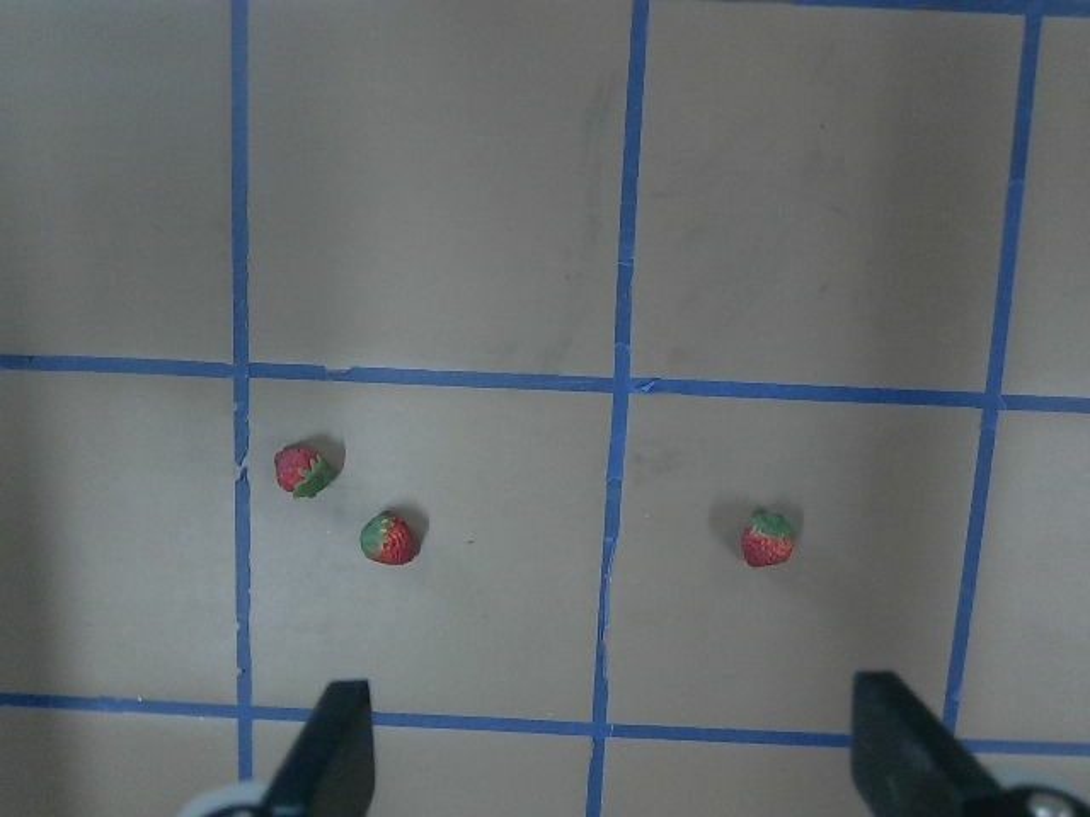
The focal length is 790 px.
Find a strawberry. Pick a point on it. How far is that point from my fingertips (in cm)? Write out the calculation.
Where the fingertips would meet: pixel (607, 695), depth: about 16.0 cm
Strawberry: pixel (770, 535), depth: about 49.2 cm
Ahead = object depth - fingertip depth = 49.2 - 16.0 = 33.2 cm
Right of the fingertips: about 12.7 cm
Down from the fingertips: about 2.0 cm
Distance = sqrt(ahead^2 + right^2 + down^2) = sqrt(33.2^2 + 12.7^2 + 2.0^2) = 35.6 cm
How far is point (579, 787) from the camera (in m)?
0.548
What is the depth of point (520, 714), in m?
0.540
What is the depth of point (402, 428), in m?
0.512
